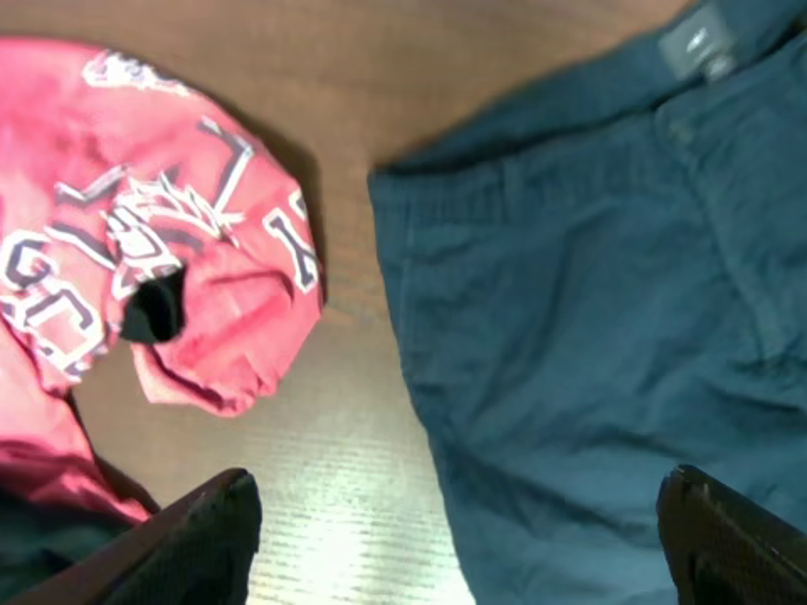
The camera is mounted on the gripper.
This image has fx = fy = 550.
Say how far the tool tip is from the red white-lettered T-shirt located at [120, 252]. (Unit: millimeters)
It measures 260 mm.

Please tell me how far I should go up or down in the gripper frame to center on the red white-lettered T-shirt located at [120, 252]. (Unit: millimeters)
You'd move 27 mm down.

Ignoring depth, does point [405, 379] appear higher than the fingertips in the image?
Yes.

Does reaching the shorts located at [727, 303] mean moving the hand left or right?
Looks like right.

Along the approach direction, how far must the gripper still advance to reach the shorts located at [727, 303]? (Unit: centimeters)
24.7 cm.

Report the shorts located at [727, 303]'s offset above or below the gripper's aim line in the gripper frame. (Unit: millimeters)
Move 84 mm down.

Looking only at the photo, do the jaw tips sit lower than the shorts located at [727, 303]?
Yes.

